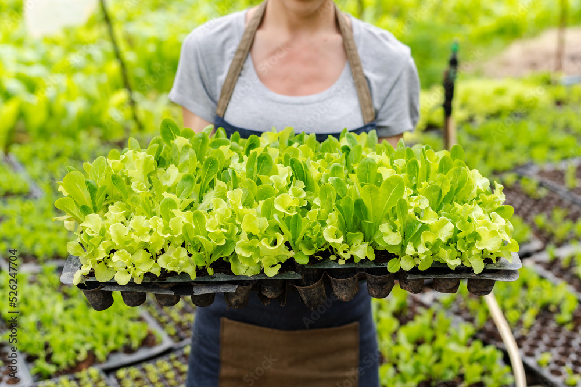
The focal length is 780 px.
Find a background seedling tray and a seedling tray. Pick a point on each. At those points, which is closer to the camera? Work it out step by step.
Background seedling tray: at (125, 357), depth ≈ 167.7 cm
Seedling tray: at (297, 277), depth ≈ 96.5 cm
Comparison: 96.5 < 167.7
Answer: seedling tray
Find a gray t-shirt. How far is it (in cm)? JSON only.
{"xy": [298, 110], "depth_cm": 124.5}
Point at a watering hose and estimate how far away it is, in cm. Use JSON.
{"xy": [507, 340], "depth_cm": 160.5}
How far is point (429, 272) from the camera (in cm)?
97.2
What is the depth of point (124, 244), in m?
0.956
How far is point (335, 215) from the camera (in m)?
0.968
